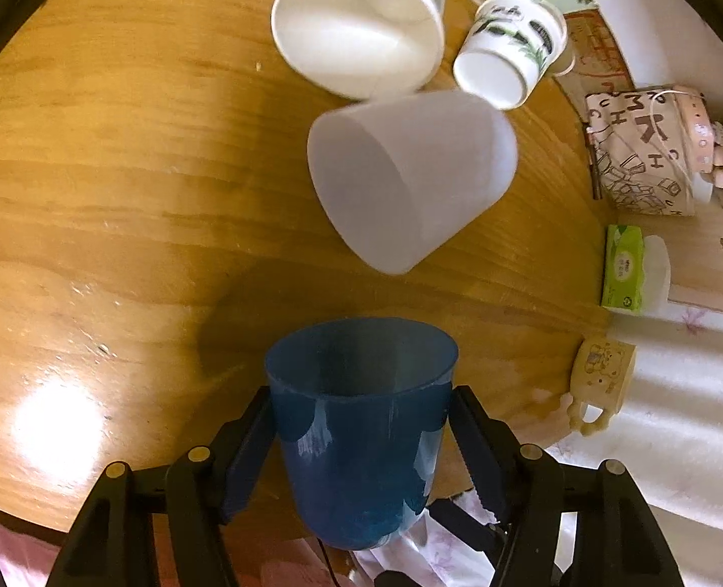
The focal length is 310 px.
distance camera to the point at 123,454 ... 4 inches.
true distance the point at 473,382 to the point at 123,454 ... 9 inches.
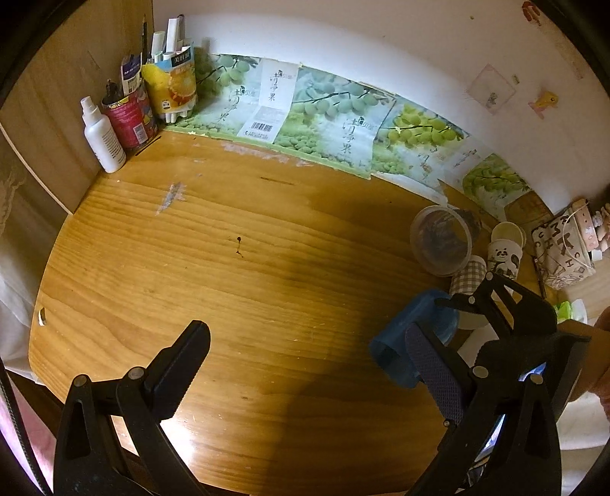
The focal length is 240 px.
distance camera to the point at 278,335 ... 9 inches.
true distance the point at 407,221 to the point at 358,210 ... 3 inches.
